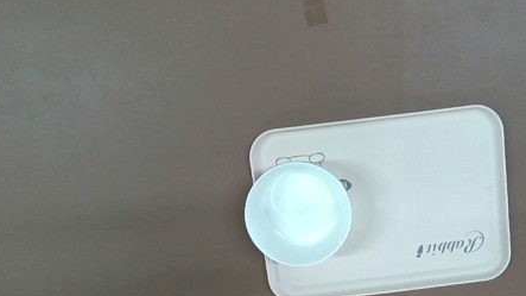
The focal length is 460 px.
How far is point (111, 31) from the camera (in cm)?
53.6
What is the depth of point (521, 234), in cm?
57.9
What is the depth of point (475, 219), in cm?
57.5
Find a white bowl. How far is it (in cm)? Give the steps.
Pixel: (297, 202)
Edge pixels: (245, 213), (350, 213)
Apparent span = 350 - 245 = 105 px
Real span: about 11.9 cm
Distance from the camera = focal length * real span / apparent span = 460 * 11.9 / 105 = 52.1 cm
